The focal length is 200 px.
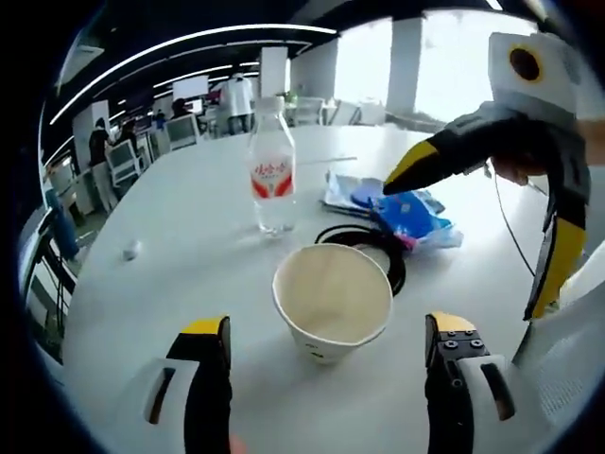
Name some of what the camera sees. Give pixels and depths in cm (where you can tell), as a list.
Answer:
- blue packet (406,213): 27.4 cm
- black cable coil (364,239)
- white table (180,236): 26.2 cm
- cream paper cup (333,303): 16.4 cm
- small white scrap (132,250)
- clear water bottle (272,170)

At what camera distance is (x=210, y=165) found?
0.519m

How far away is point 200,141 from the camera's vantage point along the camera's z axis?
2.035m

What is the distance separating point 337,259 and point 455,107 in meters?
2.794

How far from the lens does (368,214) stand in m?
0.307

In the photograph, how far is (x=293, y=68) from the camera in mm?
4470

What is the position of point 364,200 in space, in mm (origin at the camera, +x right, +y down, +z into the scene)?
(73, -54, 331)

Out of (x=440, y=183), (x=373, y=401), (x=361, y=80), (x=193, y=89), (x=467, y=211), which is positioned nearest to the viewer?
(x=373, y=401)

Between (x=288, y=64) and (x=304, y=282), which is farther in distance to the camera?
(x=288, y=64)

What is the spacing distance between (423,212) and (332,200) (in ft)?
0.479

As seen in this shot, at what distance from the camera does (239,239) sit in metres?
0.263

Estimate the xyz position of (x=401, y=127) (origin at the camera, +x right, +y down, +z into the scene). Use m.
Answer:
(1.008, -1.329, 2.130)

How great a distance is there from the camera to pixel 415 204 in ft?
0.879

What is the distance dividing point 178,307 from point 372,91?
3.934 meters

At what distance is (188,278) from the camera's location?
20.3 cm

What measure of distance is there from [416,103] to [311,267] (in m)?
3.053

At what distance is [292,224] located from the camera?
27.5 centimetres

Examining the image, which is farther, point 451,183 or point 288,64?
point 288,64
